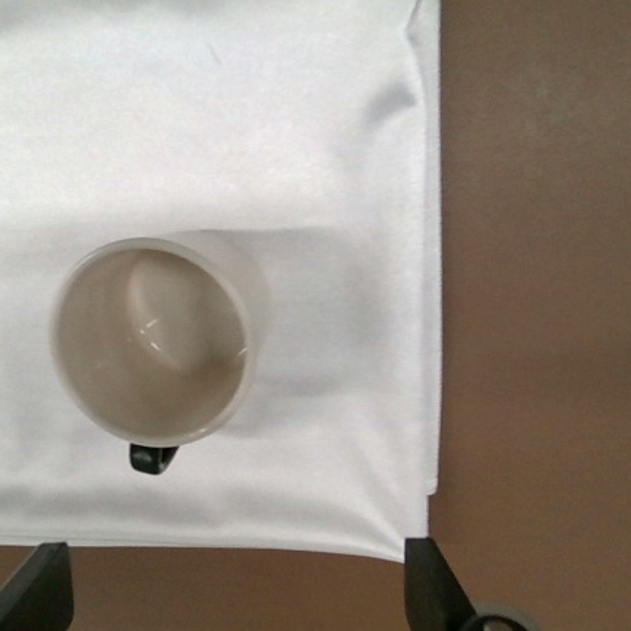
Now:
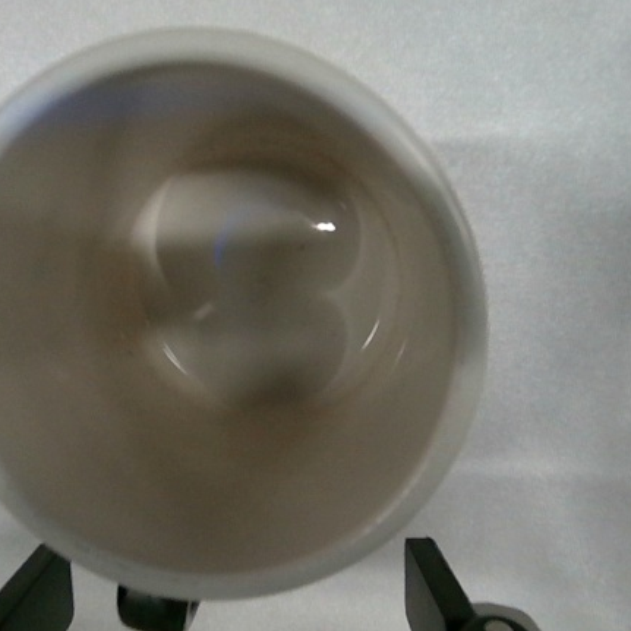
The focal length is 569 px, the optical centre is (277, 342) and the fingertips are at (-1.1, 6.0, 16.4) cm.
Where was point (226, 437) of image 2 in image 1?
[180, 383]
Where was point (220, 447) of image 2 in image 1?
[181, 389]
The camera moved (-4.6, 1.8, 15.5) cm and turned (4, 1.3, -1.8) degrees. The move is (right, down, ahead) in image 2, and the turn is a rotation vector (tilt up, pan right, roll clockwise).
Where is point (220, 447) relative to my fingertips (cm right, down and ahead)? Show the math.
Same point in image 1: (181, 389)
Lens distortion: small
Corrected for the turn = (181, 389) rotated by (-4, -1.3, 1.8) degrees = (165, 426)
Disparity in x = 165 - 220 = -55 px
Pixels from centre = 165 - 277 = -112 px
Depth = (focal length · move right - pixels from centre · move ahead) / disparity = (569 · (-4.6) - (-112) · 15.5) / (-55) = (-2617.4 - (-1736)) / (-55) = -881.4 / (-55) = 16.0 cm
Right of the camera = (x - centre x) · depth / focal length = (220 - 277) · 16.0 / 569 = -1.6 cm
Down from the camera = (y - centre y) · depth / focal length = (447 - 342) · 16.0 / 569 = 3.0 cm
Offset = (right, down, depth) - fingertips = (-1.6, 3.0, 16.0) - (-1.1, 6.0, 16.4) = (-0.5, -3.0, -0.4) cm
Would closing now pinch that exact spot? no
